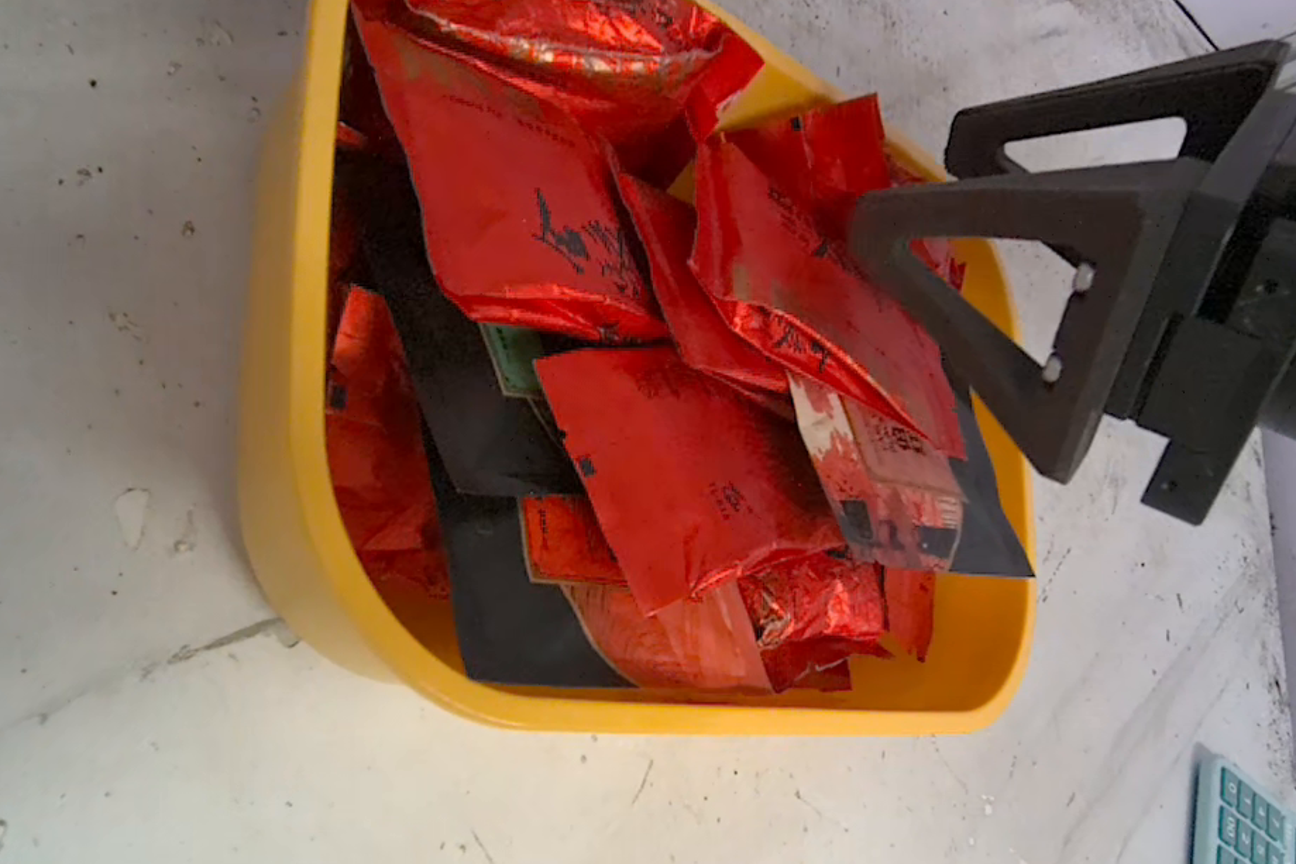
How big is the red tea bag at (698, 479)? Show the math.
Real span: about 5.2 cm
Endpoints: (643, 348), (738, 574)
Apparent span = sqrt((738 - 643)^2 + (574 - 348)^2) = 245 px
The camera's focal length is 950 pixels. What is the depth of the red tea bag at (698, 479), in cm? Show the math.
Distance = focal length * real span / apparent span = 950 * 5.2 / 245 = 20.2 cm
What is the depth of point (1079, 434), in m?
0.218
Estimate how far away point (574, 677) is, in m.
0.188
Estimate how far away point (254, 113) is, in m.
0.222
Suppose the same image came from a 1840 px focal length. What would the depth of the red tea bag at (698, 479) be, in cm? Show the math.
Distance = focal length * real span / apparent span = 1840 * 5.2 / 245 = 39.1 cm
